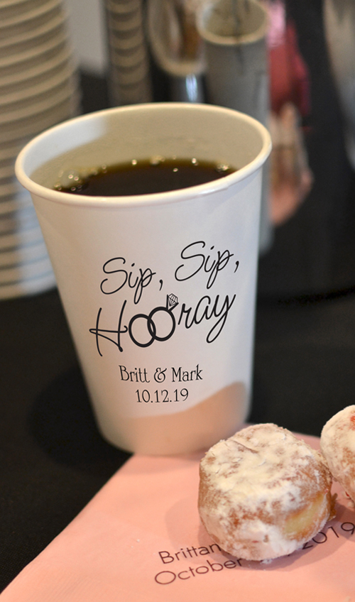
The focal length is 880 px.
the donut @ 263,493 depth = 28.9cm.
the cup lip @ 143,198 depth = 29.6cm.
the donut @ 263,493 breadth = 4.5cm.
